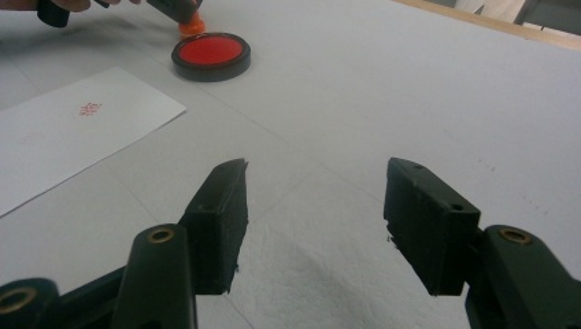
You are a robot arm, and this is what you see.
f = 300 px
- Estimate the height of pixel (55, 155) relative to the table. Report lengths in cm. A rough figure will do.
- Measured up from the table, pixel (55, 155) is at 0 cm.
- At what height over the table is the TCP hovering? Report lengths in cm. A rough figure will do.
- To bring its tips level with the table, the hand must descend 5 cm.
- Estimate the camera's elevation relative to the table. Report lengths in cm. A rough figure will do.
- The camera is 14 cm above the table.
